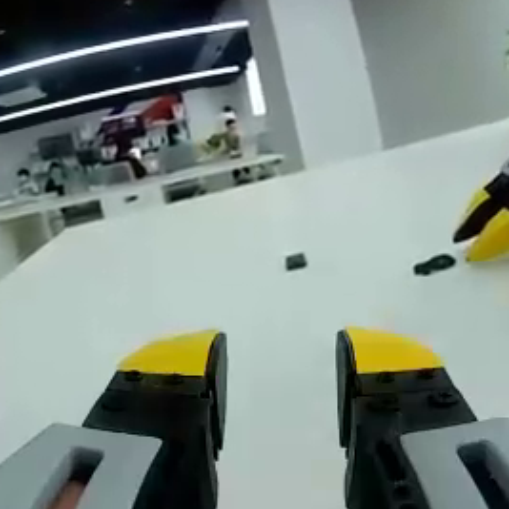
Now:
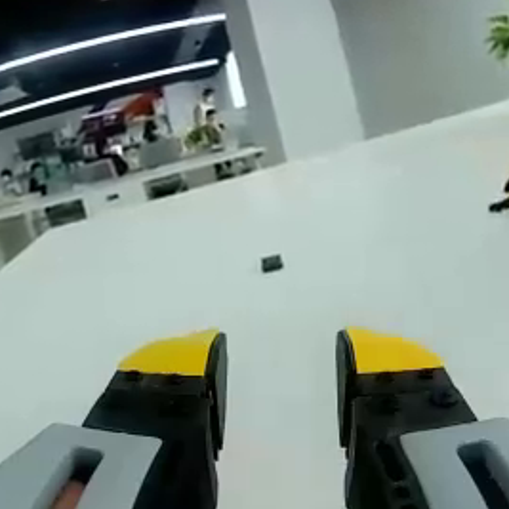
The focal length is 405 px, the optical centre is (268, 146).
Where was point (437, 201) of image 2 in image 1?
[456, 207]
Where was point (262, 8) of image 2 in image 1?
[284, 16]
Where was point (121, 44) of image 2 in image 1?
[142, 48]
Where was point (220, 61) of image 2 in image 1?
[240, 68]
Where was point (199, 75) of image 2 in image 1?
[219, 81]
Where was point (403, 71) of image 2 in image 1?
[423, 83]
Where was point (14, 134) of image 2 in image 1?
[32, 134]
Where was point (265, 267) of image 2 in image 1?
[289, 265]
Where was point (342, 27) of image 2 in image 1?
[363, 37]
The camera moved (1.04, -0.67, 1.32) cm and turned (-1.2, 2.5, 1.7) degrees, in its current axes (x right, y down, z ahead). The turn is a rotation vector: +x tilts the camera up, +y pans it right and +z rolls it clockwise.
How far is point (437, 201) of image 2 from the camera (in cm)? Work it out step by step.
In image 1: (456, 207)
Lens distortion: too large to triangulate
Estimated depth ≈ 42.5 cm
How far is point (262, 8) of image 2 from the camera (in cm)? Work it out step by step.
In image 1: (284, 16)
Lens distortion: too large to triangulate
Estimated depth ≈ 313.5 cm
